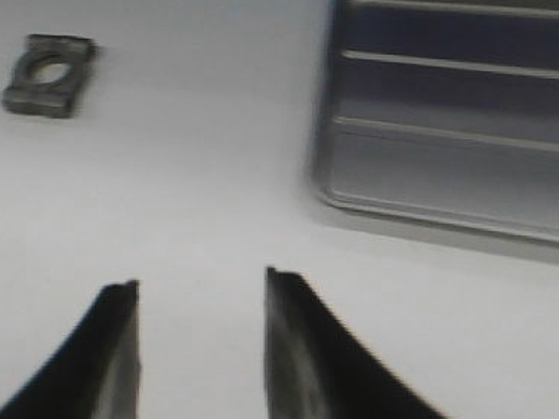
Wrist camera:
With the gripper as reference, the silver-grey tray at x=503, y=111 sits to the right.
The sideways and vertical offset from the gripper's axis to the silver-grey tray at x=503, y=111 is 15.0 cm to the right and 4.2 cm down.
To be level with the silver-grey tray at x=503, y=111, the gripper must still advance 23.2 cm.
